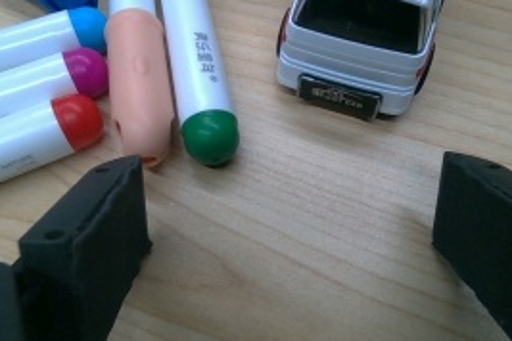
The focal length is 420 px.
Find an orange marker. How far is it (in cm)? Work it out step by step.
Pixel: (142, 115)
Opposite edges: (107, 45), (163, 40)
Span in pixels = sqrt((163 - 107)^2 + (45 - 40)^2) = 56 px
Physical span ≈ 1.5 cm
Distance from the camera = focal length * physical span / span in pixels = 420 * 1.5 / 56 = 11.2 cm
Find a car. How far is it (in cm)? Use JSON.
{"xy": [361, 20], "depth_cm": 10.8}
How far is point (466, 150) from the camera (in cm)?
11.9
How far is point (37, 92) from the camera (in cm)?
11.2
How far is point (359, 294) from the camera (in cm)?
10.0
